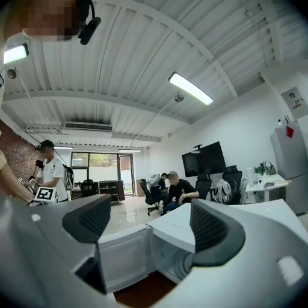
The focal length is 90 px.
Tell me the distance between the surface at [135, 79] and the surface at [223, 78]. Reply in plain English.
distance from the surface at [135, 79] to the surface at [223, 78] is roughly 2.22 metres
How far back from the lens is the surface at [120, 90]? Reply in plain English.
The camera's distance to the surface at [120, 90] comes out to 1.94 metres.
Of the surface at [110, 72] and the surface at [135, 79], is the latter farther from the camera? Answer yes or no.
yes
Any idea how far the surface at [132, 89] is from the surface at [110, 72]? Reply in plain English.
The direct distance between the surface at [132, 89] and the surface at [110, 72] works out to 0.68 metres.
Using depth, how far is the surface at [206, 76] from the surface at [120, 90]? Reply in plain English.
Measured point to point, the surface at [206, 76] and the surface at [120, 90] are 2.17 metres apart.
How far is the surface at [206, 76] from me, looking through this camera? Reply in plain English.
The range from the camera to the surface at [206, 76] is 1.60 metres.
